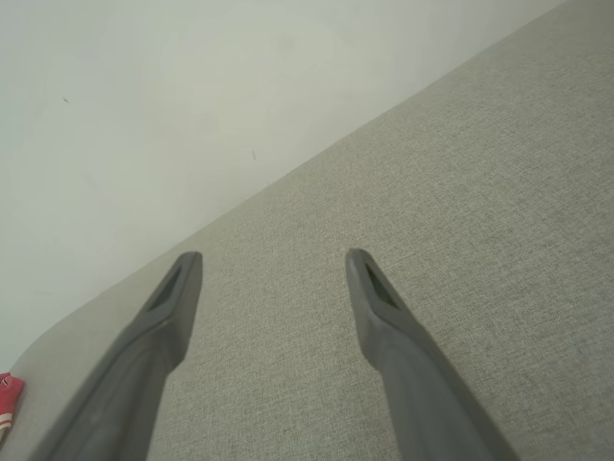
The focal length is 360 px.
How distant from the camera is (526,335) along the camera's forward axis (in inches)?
6.64

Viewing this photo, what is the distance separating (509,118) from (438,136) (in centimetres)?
5.3

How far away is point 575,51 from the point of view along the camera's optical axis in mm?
300

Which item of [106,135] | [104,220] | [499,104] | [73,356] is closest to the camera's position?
[499,104]

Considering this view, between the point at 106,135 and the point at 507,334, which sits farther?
the point at 106,135

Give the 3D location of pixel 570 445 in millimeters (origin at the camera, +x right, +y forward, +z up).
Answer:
(104, 135, -84)

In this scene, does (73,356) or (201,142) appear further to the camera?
(201,142)

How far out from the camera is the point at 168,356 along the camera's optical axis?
0.08m

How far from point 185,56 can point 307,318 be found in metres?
0.47

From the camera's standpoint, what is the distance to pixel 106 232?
0.69 m

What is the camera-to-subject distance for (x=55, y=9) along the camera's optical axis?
487mm

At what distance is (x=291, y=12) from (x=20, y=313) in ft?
2.88

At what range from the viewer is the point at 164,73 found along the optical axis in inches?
21.39

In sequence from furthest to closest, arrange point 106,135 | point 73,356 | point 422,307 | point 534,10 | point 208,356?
1. point 106,135
2. point 534,10
3. point 73,356
4. point 208,356
5. point 422,307

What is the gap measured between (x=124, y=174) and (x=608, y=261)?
2.177 feet

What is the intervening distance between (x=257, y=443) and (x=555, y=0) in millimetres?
672

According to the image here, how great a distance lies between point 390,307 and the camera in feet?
0.28

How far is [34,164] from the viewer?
605 millimetres

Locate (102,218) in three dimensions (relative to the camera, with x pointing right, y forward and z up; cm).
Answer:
(-39.7, 66.9, 2.3)

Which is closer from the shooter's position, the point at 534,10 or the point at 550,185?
the point at 550,185

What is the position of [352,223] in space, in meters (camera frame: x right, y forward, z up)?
(0.037, 0.290, 0.006)

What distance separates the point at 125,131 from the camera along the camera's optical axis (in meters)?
0.58

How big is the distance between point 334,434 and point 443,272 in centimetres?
11.1
